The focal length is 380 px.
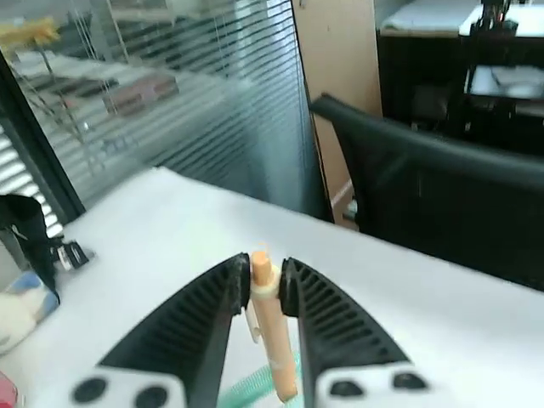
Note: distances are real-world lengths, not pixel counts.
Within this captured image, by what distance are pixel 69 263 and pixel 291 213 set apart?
14.65 inches

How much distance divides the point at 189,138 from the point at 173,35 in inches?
9.76

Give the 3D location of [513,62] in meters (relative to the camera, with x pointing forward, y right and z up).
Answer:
(1.286, 0.783, 0.475)

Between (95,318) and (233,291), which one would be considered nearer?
(233,291)

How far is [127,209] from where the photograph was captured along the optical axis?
74.9 cm

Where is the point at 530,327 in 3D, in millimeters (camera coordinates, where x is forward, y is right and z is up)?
(462, 302, -149)

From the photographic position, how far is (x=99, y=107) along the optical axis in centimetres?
77.8

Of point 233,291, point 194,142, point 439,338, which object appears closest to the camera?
point 233,291

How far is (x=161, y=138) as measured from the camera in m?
0.928

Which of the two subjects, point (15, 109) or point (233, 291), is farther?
point (15, 109)

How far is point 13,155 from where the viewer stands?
64.3 centimetres

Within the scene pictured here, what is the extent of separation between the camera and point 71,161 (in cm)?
75.6

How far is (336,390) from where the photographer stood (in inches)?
3.02

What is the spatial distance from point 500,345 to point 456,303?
6.9 centimetres

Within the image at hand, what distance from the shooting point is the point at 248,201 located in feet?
2.386

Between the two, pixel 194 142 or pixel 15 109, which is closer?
pixel 15 109

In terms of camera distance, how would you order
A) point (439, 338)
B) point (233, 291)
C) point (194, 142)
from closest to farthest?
1. point (233, 291)
2. point (439, 338)
3. point (194, 142)

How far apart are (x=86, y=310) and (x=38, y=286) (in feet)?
0.240

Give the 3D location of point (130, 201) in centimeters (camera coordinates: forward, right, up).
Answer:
(77.0, -30.0, 0.5)

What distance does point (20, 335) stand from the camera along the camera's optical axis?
0.524 metres

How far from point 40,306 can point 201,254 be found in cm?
23.5

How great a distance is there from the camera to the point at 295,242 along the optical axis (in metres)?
0.625

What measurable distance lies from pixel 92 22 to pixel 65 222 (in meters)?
0.384
